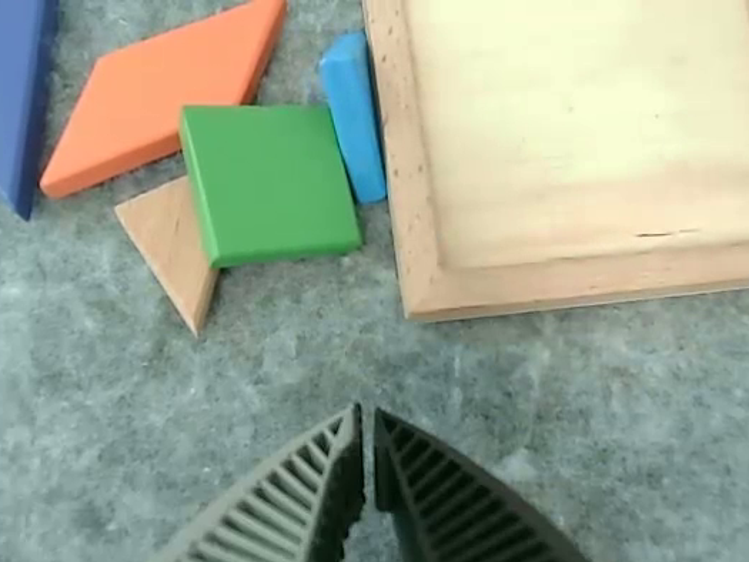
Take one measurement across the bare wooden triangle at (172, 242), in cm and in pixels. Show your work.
Actual size: about 3.3 cm
Edge pixels: (149, 191), (205, 317)
Size in pixels = sqrt((205 - 149)^2 + (317 - 191)^2) = 138 px
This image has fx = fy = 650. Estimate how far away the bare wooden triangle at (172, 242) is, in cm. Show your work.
Distance = focal length * actual size / size in pixels = 650 * 3.3 / 138 = 15.5 cm
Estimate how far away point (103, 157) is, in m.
0.153
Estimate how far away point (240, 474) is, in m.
0.149
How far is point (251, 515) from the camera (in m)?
0.100
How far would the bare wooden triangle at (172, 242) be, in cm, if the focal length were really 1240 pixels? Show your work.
Distance = focal length * actual size / size in pixels = 1240 * 3.3 / 138 = 29.7 cm
